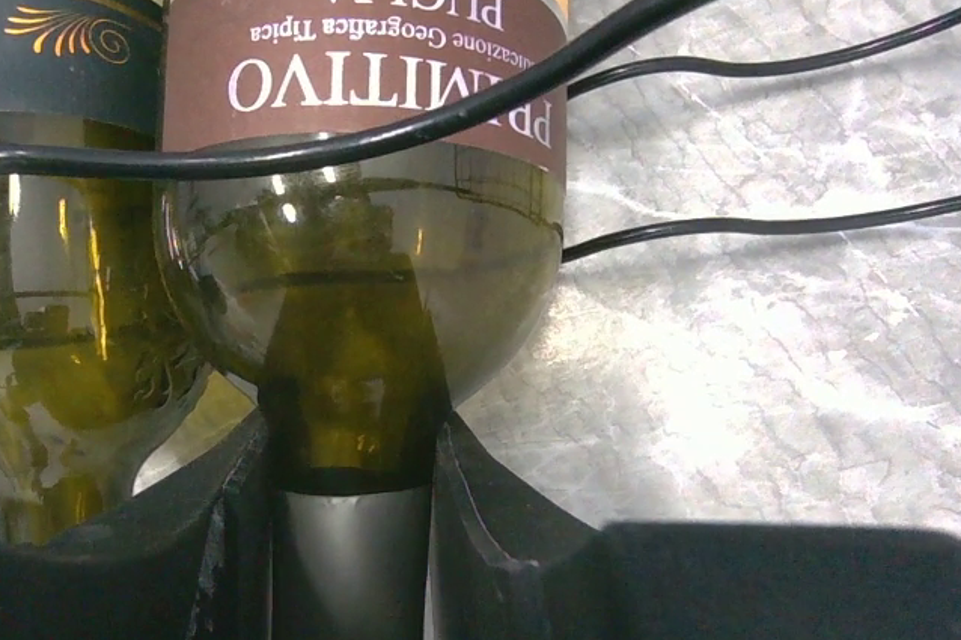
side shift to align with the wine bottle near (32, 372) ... Left 6.0 cm
